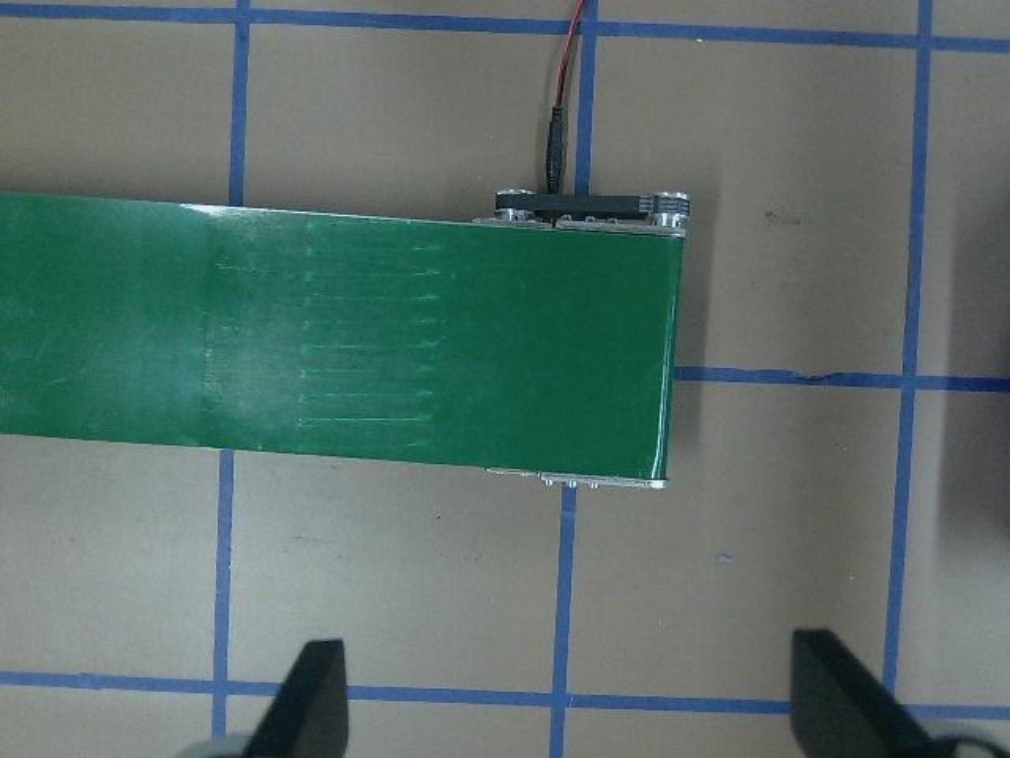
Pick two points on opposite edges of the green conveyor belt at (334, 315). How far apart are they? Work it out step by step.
Actual size ≈ 14.4 cm
Opposite edges: (325, 453), (341, 217)
Size in the image = √((341 − 325)² + (453 − 217)²) = 237 px
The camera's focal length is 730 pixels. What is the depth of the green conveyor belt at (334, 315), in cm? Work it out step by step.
Distance from the camera = focal length × actual size ÷ size in the image = 730 × 14.4 ÷ 237 = 44.4 cm
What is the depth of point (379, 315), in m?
0.446
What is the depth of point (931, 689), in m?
0.531
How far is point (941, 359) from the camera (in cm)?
51.9
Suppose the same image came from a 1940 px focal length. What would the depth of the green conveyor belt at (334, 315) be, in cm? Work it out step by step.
Distance from the camera = focal length × actual size ÷ size in the image = 1940 × 14.4 ÷ 237 = 117.9 cm
